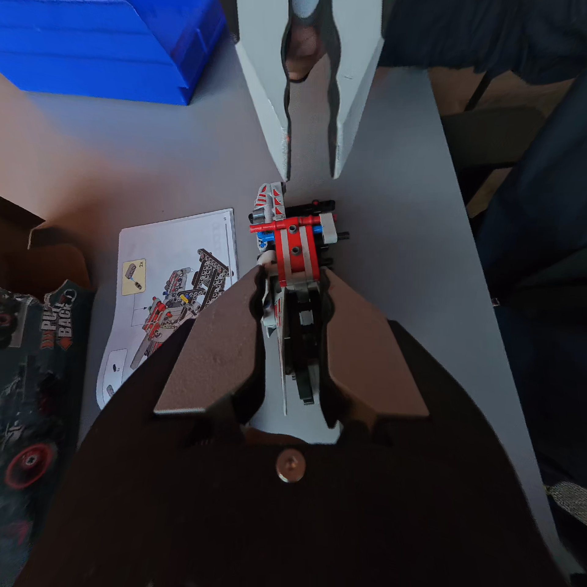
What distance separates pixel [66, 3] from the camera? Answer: Approximately 22.8 cm.
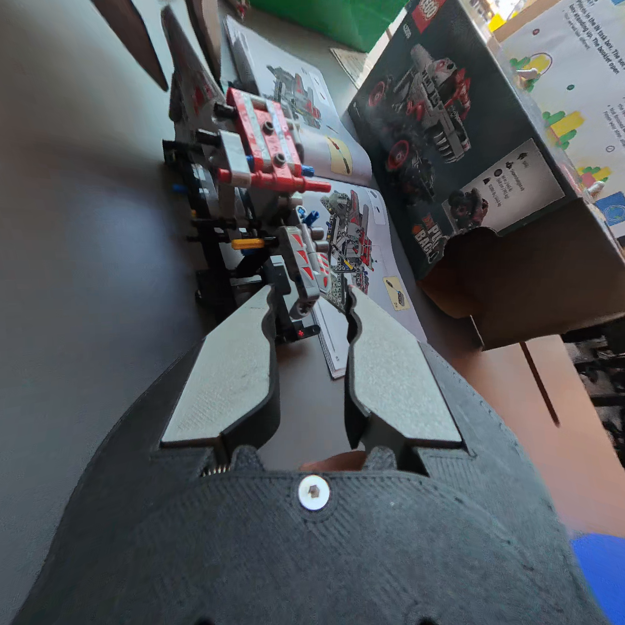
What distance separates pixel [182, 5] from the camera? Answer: Approximately 25.8 cm.
